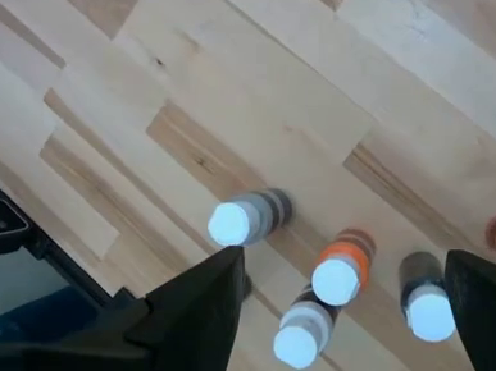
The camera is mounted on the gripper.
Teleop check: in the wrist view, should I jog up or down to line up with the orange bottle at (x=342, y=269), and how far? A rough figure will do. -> 67 mm down
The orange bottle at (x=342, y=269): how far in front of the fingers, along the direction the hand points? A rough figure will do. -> approx. 110 mm
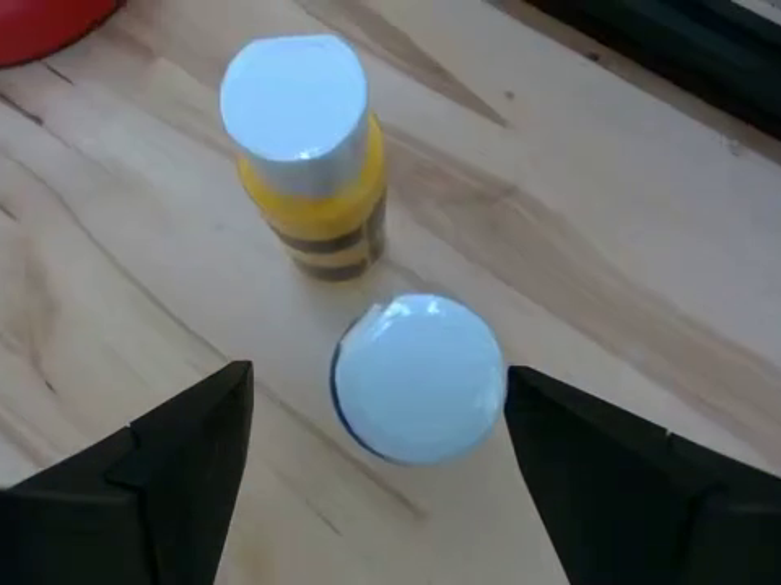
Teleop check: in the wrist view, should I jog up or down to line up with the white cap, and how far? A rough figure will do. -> 14 mm up
